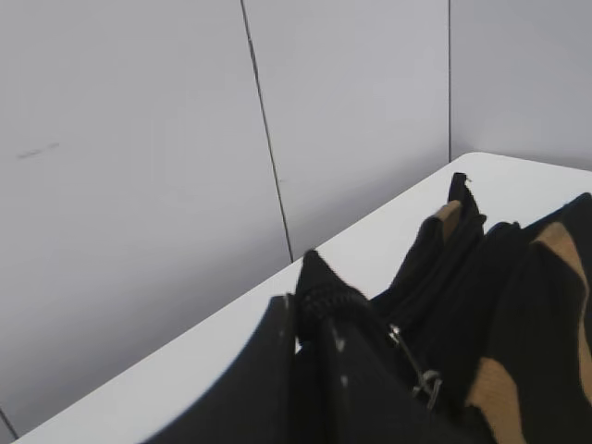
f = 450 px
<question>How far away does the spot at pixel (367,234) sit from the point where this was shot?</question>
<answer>59 cm</answer>
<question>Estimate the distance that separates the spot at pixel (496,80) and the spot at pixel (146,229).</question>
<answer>57 cm</answer>
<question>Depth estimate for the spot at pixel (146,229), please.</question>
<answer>52 cm</answer>
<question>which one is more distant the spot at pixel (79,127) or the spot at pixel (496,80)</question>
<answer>the spot at pixel (496,80)</answer>
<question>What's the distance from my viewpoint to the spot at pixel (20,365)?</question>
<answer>47 cm</answer>
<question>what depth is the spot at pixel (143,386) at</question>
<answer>43 cm</answer>
